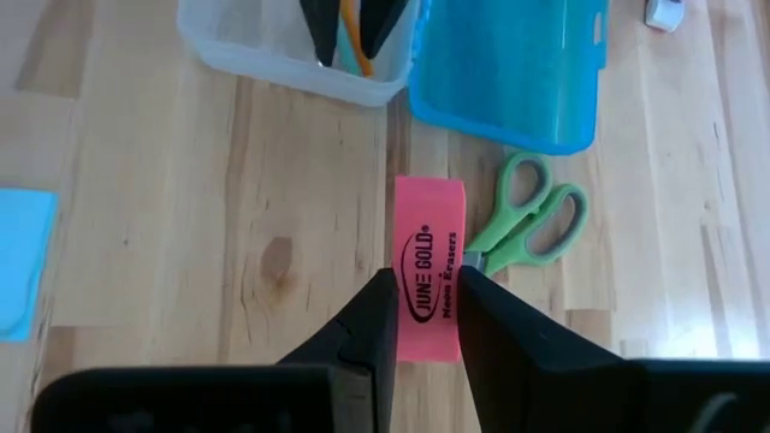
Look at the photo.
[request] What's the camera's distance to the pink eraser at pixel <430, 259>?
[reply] 10.0 cm
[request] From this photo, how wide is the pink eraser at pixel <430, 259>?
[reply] 1.7 cm
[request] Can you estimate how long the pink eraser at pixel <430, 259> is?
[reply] 4.7 cm
